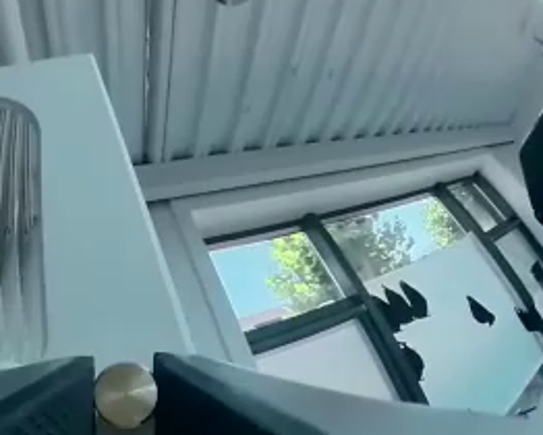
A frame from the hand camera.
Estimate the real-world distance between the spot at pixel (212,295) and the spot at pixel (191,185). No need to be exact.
0.7m

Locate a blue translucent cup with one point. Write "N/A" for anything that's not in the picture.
N/A

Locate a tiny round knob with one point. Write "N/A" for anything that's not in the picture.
(127,396)

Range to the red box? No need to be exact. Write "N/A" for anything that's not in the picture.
N/A

